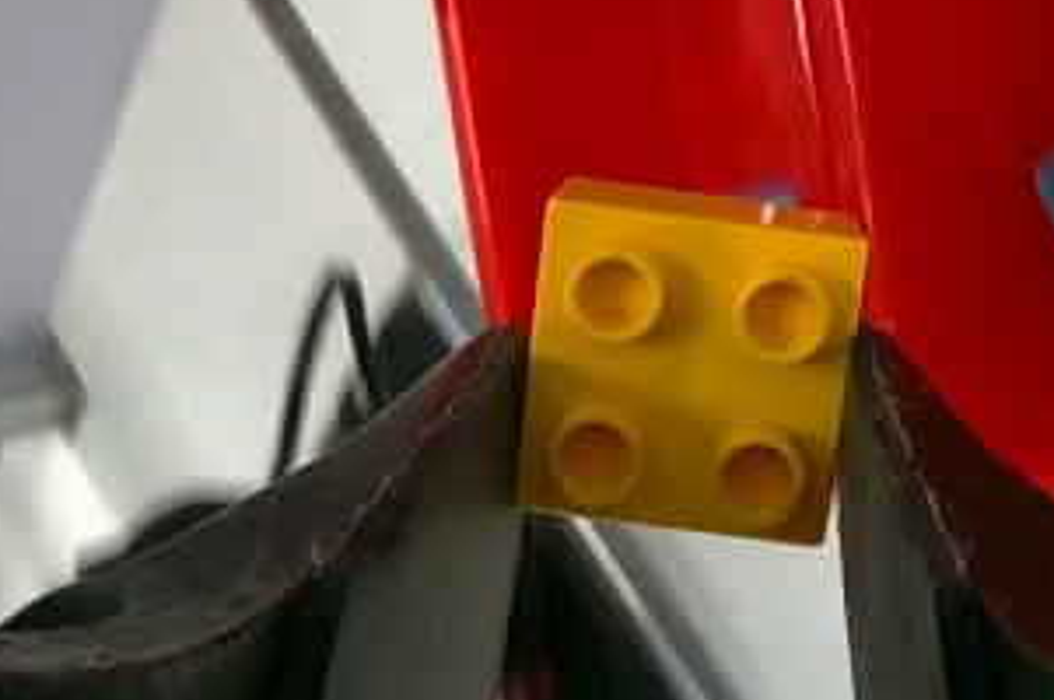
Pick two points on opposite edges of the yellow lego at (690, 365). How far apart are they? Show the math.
Actual size: about 3.4 cm
Opposite edges: (670, 527), (711, 197)
Size in the image = sqrt((711 - 670)^2 + (527 - 197)^2) = 333 px
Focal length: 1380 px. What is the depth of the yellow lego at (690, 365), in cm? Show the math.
Distance = focal length * actual size / size in the image = 1380 * 3.4 / 333 = 14.1 cm
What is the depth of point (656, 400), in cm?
13.7
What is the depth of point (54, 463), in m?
0.757
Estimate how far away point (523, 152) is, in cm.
36.4
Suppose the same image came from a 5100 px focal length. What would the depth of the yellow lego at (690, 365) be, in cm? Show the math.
Distance = focal length * actual size / size in the image = 5100 * 3.4 / 333 = 52.1 cm
